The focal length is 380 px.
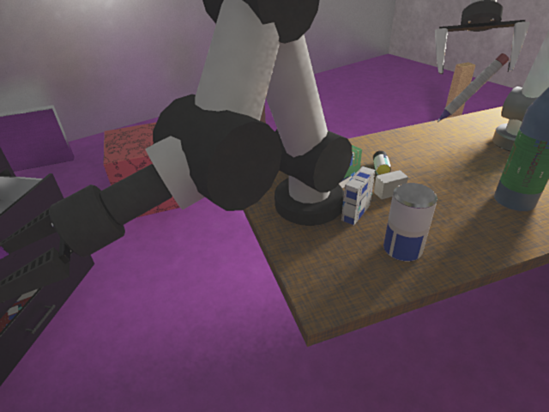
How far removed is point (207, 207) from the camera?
7.304 feet

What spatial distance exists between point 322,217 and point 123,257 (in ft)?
4.906

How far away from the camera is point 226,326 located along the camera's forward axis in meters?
1.566

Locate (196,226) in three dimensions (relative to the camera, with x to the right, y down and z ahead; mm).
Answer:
(-434, 112, 2091)

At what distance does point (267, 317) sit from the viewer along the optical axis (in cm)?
159.5

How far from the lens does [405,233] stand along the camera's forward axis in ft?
1.976

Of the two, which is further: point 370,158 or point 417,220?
point 370,158

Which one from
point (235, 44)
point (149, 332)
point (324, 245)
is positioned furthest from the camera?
point (149, 332)

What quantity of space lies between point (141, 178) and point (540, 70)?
34.96 inches

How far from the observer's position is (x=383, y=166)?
83.7cm

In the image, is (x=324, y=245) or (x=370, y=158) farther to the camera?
(x=370, y=158)

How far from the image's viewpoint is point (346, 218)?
0.724 m

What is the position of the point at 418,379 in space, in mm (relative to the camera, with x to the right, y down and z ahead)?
(516, 624, 1358)

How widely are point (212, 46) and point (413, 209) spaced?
364 millimetres

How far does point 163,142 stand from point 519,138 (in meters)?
0.630

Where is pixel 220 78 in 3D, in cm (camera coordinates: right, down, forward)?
(-6.1, -14.3, 42.5)

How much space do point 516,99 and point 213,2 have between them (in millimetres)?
752

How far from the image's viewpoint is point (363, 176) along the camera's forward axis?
702 millimetres

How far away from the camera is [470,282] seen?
609 mm

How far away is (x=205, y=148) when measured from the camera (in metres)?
0.386

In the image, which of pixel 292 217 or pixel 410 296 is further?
pixel 292 217

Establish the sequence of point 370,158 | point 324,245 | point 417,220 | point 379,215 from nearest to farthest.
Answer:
point 417,220 → point 324,245 → point 379,215 → point 370,158

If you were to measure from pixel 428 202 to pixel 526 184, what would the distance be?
274 mm
